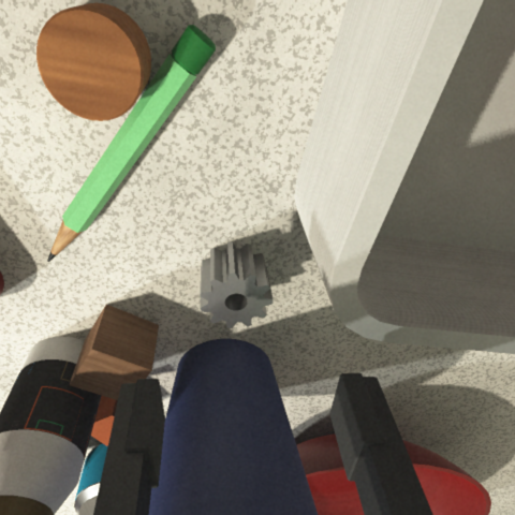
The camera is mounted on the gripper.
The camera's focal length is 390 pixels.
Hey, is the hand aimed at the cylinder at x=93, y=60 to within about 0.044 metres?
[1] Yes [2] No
[2] No
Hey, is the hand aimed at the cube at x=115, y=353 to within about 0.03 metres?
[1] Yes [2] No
[2] No
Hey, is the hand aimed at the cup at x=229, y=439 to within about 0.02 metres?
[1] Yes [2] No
[2] No
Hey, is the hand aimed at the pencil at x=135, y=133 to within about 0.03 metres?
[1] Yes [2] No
[2] No
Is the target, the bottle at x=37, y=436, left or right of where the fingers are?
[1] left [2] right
[1] left
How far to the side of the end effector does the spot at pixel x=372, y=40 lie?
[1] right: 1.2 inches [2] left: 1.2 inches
[1] right: 1.2 inches
